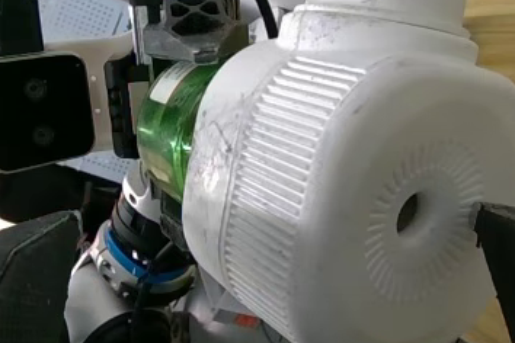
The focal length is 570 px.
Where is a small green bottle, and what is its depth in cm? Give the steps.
Position in the image: (166, 101)
Opposite edges: (154, 179), (186, 63)
Size in the image = sqrt((186 - 154)^2 + (179 - 63)^2) = 120 px
Real size: about 4.1 cm
Depth = focal length * real size / size in the image = 570 * 4.1 / 120 = 19.5 cm
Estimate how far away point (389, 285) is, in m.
0.10
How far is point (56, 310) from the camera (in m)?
0.09
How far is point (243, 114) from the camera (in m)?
0.11
